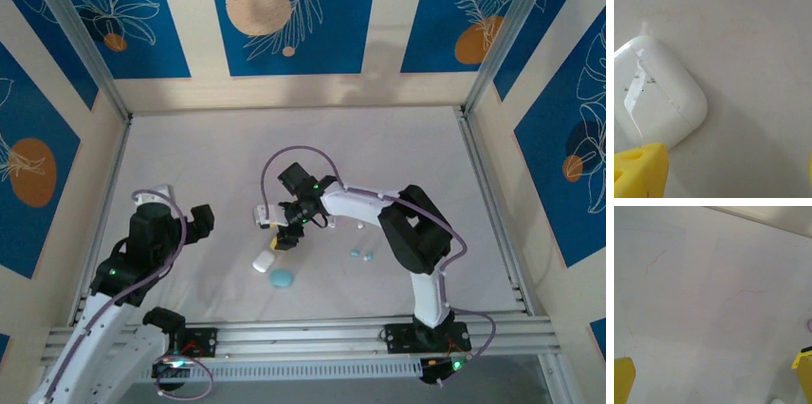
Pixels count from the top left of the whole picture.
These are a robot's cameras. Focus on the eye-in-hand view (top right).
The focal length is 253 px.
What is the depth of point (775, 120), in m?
0.142
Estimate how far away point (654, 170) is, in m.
0.080
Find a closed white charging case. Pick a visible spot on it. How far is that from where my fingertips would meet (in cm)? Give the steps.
Where the fingertips would meet: at (738, 156), depth ≈ 9.4 cm
Closed white charging case: at (650, 91), depth ≈ 12.8 cm
Ahead = object depth - fingertip depth = 12.8 - 9.4 = 3.4 cm
Right of the fingertips ≈ -4.4 cm
Down from the fingertips ≈ -2.0 cm
Straight-line distance = √(ahead² + right² + down²) = √(3.4² + (-4.4)² + (-2.0)²) = 5.9 cm
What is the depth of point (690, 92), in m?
0.132
